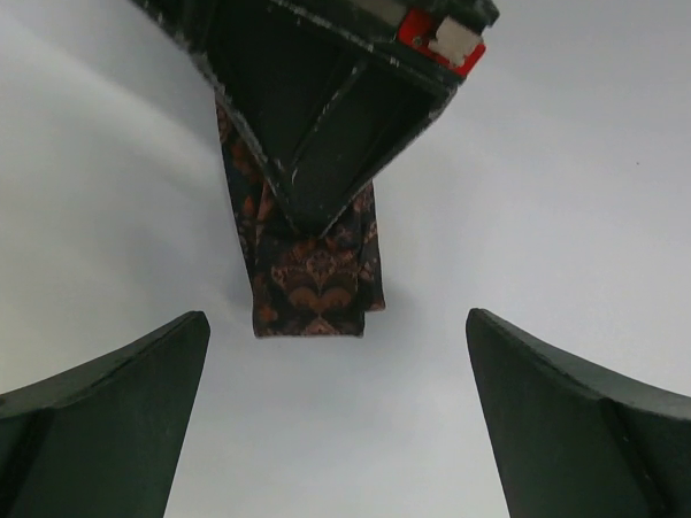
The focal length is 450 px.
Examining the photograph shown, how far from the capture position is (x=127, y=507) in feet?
0.303

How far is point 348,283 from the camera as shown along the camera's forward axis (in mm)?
156

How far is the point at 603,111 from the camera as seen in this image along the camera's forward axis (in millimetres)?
175

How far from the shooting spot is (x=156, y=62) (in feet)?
0.557

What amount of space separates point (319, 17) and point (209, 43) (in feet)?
0.094

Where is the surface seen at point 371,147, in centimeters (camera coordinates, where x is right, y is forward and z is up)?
(0.7, 12.3, 3.1)

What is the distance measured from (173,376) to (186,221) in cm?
8.4

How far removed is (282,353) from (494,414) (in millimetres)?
101

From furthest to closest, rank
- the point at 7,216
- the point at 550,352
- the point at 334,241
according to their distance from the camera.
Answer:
1. the point at 7,216
2. the point at 334,241
3. the point at 550,352

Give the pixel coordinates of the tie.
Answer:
(314, 283)

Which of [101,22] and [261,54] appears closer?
[261,54]

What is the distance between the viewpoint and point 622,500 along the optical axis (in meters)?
0.068

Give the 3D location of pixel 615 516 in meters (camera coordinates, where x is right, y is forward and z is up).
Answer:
(0.044, 0.072, -0.042)

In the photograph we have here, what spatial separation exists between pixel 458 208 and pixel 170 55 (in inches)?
5.00

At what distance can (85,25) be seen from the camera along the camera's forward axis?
16.7 centimetres

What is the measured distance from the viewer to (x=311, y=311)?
0.156 meters

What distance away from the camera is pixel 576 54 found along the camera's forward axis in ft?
0.557
